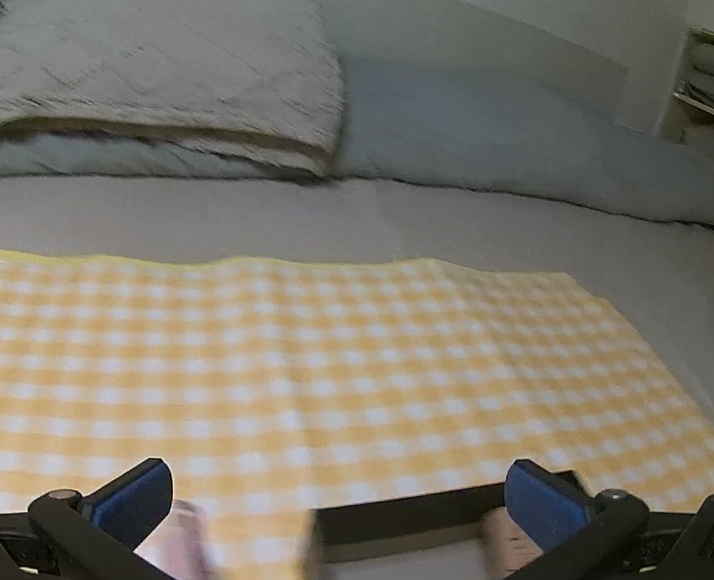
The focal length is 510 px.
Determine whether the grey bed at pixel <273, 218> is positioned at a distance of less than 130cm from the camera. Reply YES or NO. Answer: YES
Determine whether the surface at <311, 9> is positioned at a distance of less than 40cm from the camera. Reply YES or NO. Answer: NO
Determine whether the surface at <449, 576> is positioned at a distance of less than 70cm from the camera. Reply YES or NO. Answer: YES
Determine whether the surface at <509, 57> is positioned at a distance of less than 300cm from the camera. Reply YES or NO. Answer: YES
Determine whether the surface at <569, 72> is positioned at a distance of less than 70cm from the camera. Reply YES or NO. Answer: NO
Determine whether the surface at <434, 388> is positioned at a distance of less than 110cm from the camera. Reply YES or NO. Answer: YES
